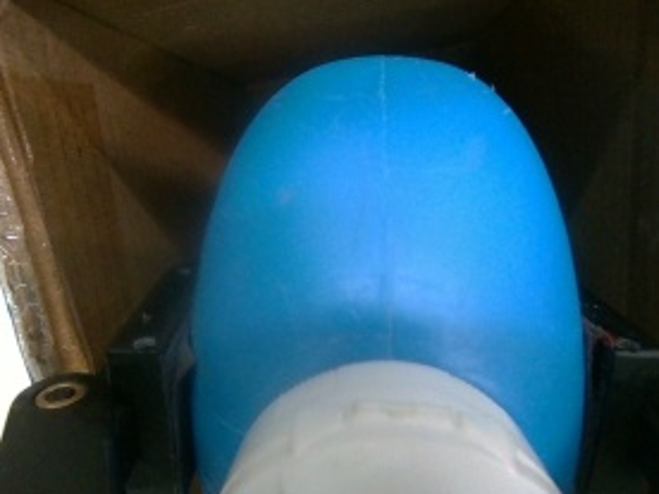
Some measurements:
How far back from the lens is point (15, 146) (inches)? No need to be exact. 3 inches
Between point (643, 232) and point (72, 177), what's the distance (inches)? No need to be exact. 4 inches
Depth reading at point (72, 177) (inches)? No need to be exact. 3 inches
